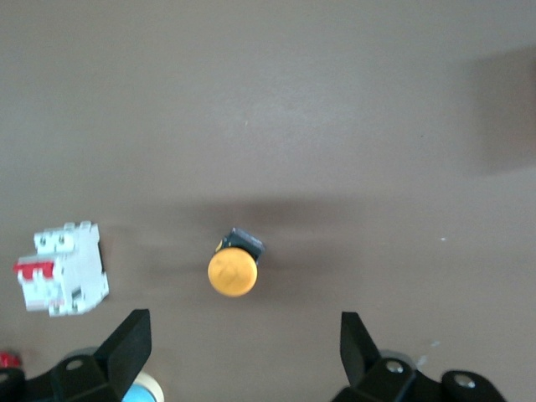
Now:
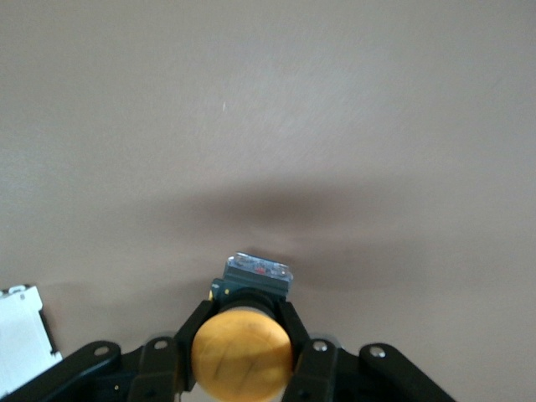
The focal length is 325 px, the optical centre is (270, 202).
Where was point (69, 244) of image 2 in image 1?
[126, 200]
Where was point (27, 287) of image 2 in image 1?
[92, 223]
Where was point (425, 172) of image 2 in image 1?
[370, 186]
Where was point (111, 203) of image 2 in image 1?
[160, 175]
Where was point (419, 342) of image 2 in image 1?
[351, 298]
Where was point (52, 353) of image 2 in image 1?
[102, 272]
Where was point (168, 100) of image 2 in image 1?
[210, 113]
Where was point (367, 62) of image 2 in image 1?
[343, 109]
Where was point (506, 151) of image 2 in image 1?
[423, 180]
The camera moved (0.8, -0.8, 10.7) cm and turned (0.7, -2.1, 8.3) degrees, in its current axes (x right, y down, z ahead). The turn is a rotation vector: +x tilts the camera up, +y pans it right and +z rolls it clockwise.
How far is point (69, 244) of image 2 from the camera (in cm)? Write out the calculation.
Match in image 1: (126, 200)
Lens distortion: small
Without the rotation = (126, 200) rotated by (-0.7, 2.1, -8.3) degrees = (141, 224)
Parallax in x = 141 − 69 = 72 px
Pixels from centre = 141 − 270 = -129 px
Depth = (focal length × move right − pixels from centre × move ahead) ÷ parallax = (325 × 0.8 − (-129) × 10.7) ÷ 72 = (260 − (-1380.3)) ÷ 72 = 1640.3 ÷ 72 = 22.8 cm
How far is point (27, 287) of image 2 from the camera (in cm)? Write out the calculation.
Match in image 1: (92, 223)
Lens distortion: small
Without the rotation = (92, 223) rotated by (-0.7, 2.1, -8.3) degrees = (112, 251)
Parallax in x = 112 − 27 = 85 px
Pixels from centre = 112 − 270 = -158 px
Depth = (focal length × move right − pixels from centre × move ahead) ÷ parallax = (325 × 0.8 − (-158) × 10.7) ÷ 85 = (260 − (-1690.6)) ÷ 85 = 1950.6 ÷ 85 = 22.9 cm
